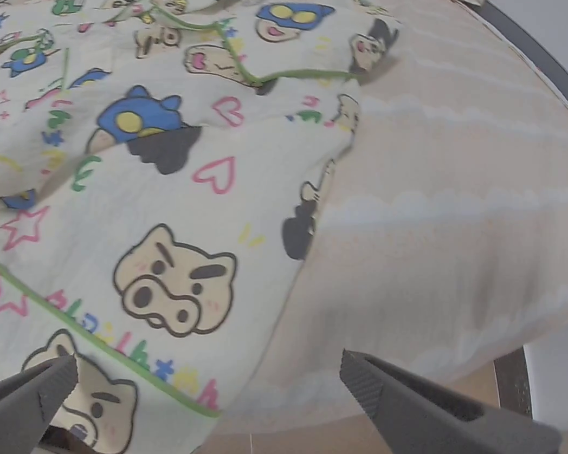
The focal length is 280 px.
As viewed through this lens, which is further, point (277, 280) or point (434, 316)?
point (434, 316)

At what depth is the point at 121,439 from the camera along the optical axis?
0.239 feet

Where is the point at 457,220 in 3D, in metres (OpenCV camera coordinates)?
(0.098, -0.003, 0.153)

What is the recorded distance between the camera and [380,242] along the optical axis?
13.2 cm

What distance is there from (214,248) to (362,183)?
82 millimetres

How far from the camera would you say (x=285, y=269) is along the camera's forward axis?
0.110m

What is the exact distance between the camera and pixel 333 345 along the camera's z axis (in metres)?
0.110

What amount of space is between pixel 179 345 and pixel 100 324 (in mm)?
31

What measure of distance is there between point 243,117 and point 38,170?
10.1 cm

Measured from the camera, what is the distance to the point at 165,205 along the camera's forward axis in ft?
0.346

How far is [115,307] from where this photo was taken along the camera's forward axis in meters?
0.088

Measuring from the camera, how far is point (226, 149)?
0.121m

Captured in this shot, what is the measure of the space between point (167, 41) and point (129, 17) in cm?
6.8

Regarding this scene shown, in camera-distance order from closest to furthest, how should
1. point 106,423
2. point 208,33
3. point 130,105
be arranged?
point 106,423 → point 130,105 → point 208,33

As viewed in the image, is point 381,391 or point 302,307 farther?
point 302,307

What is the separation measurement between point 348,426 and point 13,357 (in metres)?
0.546

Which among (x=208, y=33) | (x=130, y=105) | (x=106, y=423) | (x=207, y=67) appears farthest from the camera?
(x=208, y=33)

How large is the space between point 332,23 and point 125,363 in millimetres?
212

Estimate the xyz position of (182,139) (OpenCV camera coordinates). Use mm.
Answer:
(-46, -41, 120)

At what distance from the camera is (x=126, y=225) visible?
9.8 centimetres

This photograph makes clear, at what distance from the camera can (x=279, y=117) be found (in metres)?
0.133

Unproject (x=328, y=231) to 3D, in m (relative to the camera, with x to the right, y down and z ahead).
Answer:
(0.020, 0.002, 0.127)

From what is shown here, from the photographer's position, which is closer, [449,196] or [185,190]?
[185,190]
